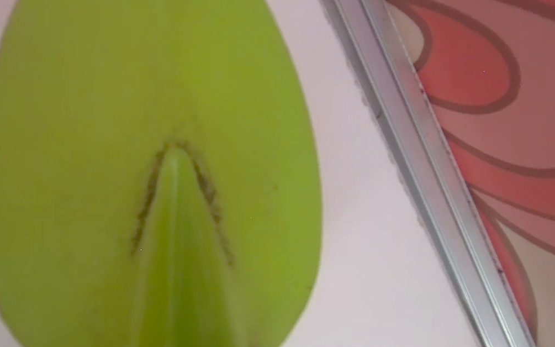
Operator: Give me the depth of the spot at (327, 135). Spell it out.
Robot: Fifteen centimetres.
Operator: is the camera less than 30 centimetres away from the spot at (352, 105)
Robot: Yes.
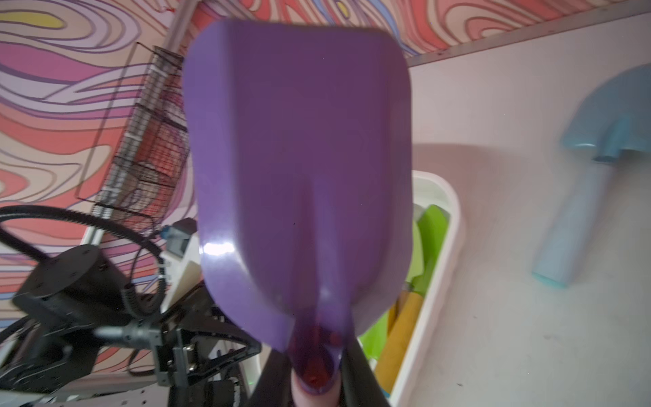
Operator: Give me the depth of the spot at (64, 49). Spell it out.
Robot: Forty-five centimetres.
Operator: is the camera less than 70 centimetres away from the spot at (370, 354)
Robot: Yes.
